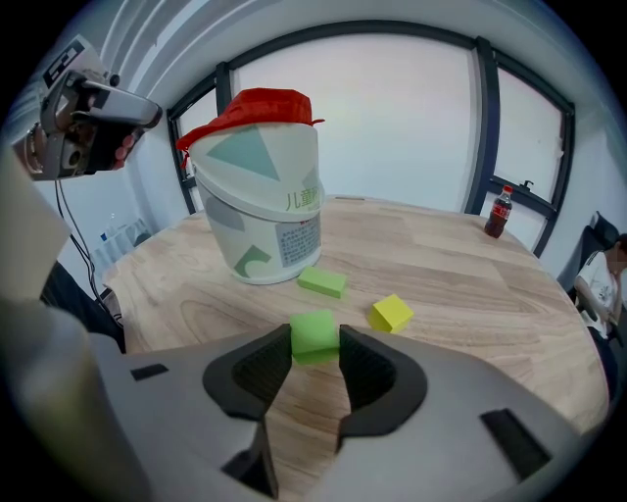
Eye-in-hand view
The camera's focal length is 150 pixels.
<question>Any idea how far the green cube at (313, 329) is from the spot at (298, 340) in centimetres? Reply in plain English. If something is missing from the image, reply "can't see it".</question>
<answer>In the real scene, the green cube at (313, 329) and the spot at (298, 340) are separated by 1.4 centimetres, point to point.</answer>
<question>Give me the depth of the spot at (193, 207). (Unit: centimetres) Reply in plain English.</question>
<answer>Along the camera's viewing axis, the spot at (193, 207) is 144.5 centimetres out.</answer>
